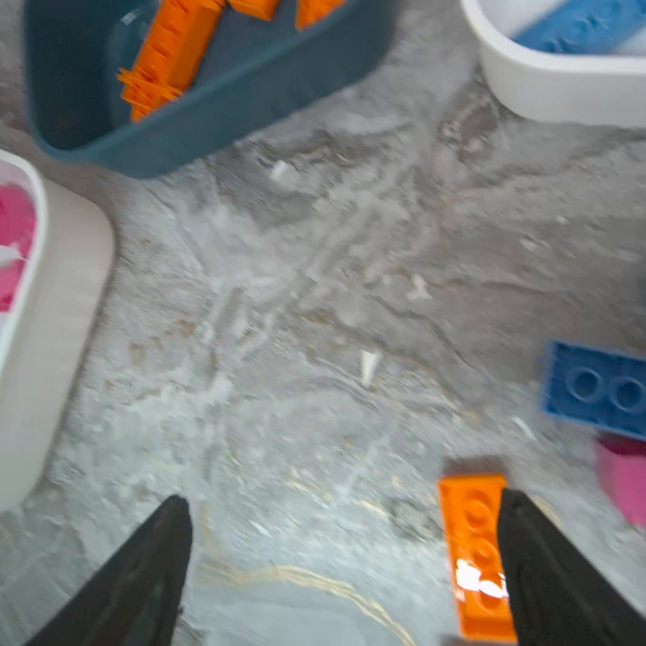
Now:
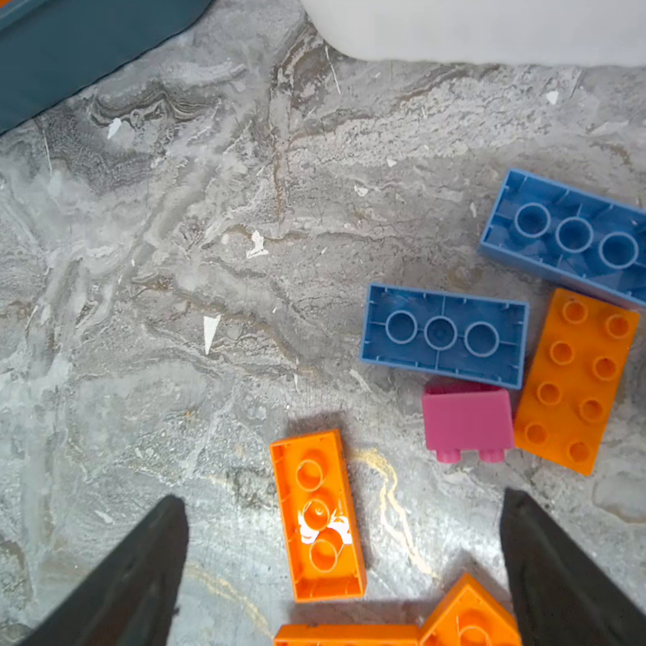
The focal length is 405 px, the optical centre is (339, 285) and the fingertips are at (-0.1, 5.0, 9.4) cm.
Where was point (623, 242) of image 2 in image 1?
out of view
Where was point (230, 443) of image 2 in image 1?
[386, 473]
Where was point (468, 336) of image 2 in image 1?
out of view
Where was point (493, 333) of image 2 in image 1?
out of view
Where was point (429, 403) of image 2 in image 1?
[617, 463]
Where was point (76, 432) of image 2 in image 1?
[234, 445]
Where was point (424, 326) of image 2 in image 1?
[611, 387]
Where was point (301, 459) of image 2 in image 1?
[467, 499]
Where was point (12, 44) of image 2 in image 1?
[219, 102]
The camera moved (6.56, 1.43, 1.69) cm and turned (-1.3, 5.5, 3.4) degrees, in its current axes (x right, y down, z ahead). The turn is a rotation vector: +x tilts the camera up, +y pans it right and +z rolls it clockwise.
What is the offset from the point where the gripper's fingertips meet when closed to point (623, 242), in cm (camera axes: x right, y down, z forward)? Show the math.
In image 1: out of view, so can't triangulate
Depth by eye ≈ 15.5 cm
Right of the camera = (x - centre x) * depth / focal length = (623 - 339) * 15.5 / 405 = 10.9 cm
Down from the camera = (y - centre y) * depth / focal length = (242 - 285) * 15.5 / 405 = -1.6 cm
Offset = (right, down, depth) - fingertips = (10.9, -1.6, 15.5) - (-0.1, 5.0, 9.4) = (11.0, -6.6, 6.1) cm
Between the fingers? no
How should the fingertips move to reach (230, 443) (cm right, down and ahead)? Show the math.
In image 1: (386, 473)
Lens distortion: small
With the camera's turn undone = (386, 473) rotated by (1.3, -5.5, -3.4) degrees = (357, 459)
Parallax in x = 357 - 230 = 127 px
Pixels from centre = 357 - 339 = 18 px
Depth = (focal length * move right - pixels from centre * move ahead) / parallax = (405 * 6.56 - 18 * 1.69) / 127 = (2656.8 - 30.42) / 127 = 2626.38 / 127 = 20.7 cm
Right of the camera ≈ -5.5 cm
Down from the camera ≈ 7.5 cm
Offset = (right, down, depth) - fingertips = (-5.5, 7.5, 20.7) - (-0.1, 5.0, 9.4) = (-5.4, 2.5, 11.3) cm
Between the fingers? no
